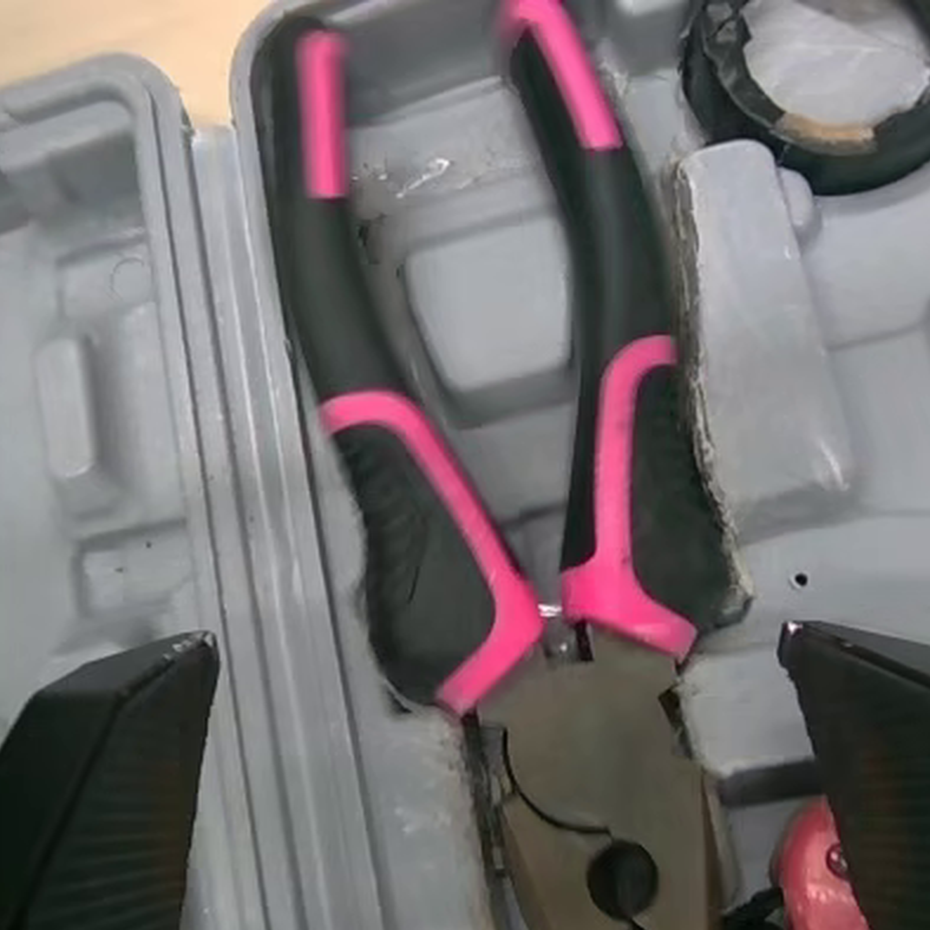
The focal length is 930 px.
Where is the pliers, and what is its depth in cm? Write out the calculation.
Position in the image: (603, 808)
Endpoints: (363, 585), (712, 509)
Apparent size = √((712 - 363)² + (585 - 509)²) = 357 px
Real size ≈ 5.0 cm
Depth = focal length × real size / apparent size = 930 × 5.0 / 357 = 13.0 cm
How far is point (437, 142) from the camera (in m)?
0.164
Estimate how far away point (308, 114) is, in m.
0.144
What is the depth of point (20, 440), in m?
0.166
